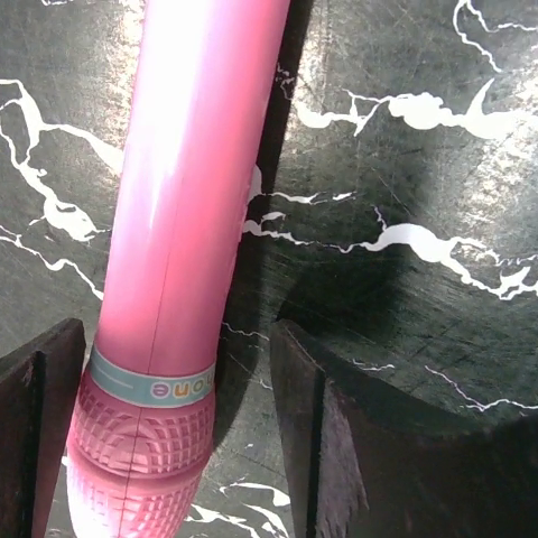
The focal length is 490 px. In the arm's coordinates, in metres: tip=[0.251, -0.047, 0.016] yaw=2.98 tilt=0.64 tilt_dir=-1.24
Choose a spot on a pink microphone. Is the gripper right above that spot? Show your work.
Pink microphone: pixel (141, 423)
Where the gripper would land: (174, 331)
Gap right in the image ~ 0.001 m
Gap up in the image ~ -0.016 m
Image right, in the arm's axes = (cos(yaw), sin(yaw)) = (cos(2.98), sin(2.98)) = (-0.987, 0.161)
Image up, in the arm's axes = (-sin(yaw), cos(yaw)) = (-0.161, -0.987)
Move = gap right * image right + gap up * image up = 0.001 * (-0.987, 0.161) + (-0.016) * (-0.161, -0.987) = (0.002, 0.016) m
New position = tip + move = (0.251, -0.047) + (0.002, 0.016) = (0.253, -0.031) m
Length of the move = sqrt(0.002**2 + 0.016**2) = 0.016 m
Lined up (within 0.02 m)? 0.016 < 0.02, so yes
